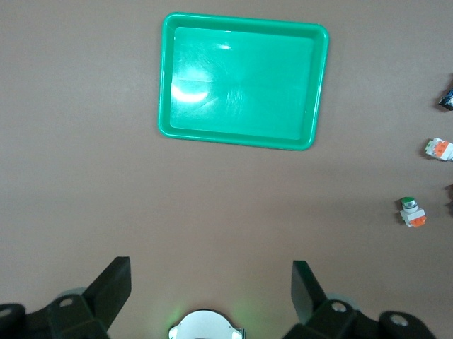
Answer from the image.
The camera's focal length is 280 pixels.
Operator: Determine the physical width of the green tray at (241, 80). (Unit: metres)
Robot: 0.335 m
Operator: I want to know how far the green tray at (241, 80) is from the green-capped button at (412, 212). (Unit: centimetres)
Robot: 47.5 cm
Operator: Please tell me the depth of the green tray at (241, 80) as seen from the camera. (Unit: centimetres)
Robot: 58.9 cm
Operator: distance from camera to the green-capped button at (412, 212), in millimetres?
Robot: 601 mm
